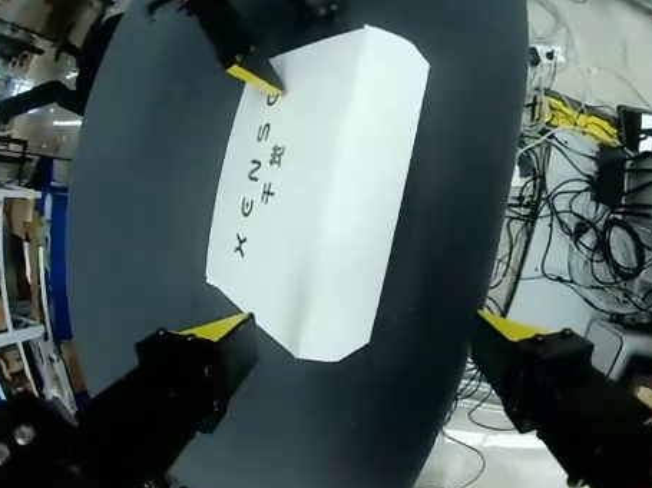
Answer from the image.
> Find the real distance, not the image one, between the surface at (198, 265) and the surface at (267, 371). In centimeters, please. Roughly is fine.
14 centimeters.
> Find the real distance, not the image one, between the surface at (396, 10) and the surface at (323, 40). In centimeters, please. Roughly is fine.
13 centimeters.
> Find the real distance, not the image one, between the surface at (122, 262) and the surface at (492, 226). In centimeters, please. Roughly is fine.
47 centimeters.
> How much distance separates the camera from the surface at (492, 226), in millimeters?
216 millimeters.
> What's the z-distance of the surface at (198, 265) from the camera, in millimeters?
318 millimeters.
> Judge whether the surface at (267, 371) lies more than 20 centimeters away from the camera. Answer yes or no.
Yes.
